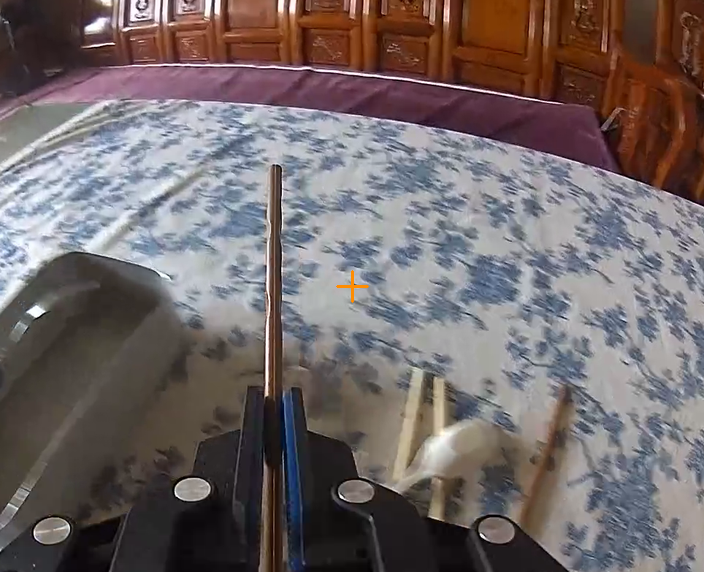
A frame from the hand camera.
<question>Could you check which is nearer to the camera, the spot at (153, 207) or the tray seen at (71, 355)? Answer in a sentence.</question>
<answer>The nearer one is the tray seen at (71, 355).</answer>
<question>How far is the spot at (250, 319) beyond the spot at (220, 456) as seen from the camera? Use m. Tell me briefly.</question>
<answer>Approximately 0.236m.</answer>
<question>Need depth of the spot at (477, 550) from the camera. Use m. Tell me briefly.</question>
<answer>Close to 0.067m.</answer>
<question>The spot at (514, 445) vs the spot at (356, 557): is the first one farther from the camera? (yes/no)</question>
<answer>Yes.</answer>
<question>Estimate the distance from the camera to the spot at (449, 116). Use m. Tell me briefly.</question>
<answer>Somewhere near 0.900m.</answer>
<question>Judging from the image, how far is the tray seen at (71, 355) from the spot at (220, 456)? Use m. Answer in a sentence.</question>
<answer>It comes to 0.270m.</answer>
